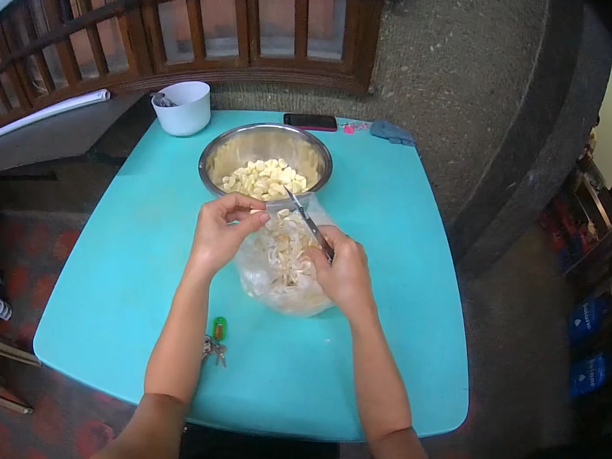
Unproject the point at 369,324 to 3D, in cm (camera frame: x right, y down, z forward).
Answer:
(7.9, 11.2, 30.9)

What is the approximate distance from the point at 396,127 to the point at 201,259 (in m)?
0.801

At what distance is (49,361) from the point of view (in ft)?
0.990

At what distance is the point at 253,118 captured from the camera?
0.835 meters

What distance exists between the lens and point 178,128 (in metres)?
0.716

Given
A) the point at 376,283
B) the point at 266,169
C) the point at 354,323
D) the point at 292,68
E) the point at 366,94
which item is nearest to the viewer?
the point at 354,323

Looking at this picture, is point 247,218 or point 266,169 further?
point 266,169

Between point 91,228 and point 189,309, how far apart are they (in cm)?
44.5

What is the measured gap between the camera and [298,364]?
15.90 inches

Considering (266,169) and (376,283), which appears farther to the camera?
(266,169)

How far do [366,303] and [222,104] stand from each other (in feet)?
2.759

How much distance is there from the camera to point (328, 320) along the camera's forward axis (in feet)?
1.514

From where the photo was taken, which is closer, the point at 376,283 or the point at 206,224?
the point at 206,224

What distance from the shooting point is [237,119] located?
815mm

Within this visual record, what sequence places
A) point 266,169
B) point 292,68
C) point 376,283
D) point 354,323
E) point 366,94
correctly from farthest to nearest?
point 366,94 > point 292,68 > point 266,169 > point 376,283 > point 354,323

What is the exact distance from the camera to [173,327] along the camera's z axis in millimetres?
289

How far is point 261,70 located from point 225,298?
2.290 feet

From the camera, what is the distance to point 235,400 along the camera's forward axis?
35.5 cm

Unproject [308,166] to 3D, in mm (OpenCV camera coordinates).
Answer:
(9, -133, 574)

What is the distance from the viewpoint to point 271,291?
1.361 ft

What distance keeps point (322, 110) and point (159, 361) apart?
86.0 centimetres

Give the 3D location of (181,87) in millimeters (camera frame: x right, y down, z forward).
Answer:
(-365, -458, 708)

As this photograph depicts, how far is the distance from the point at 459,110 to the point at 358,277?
86.3 centimetres
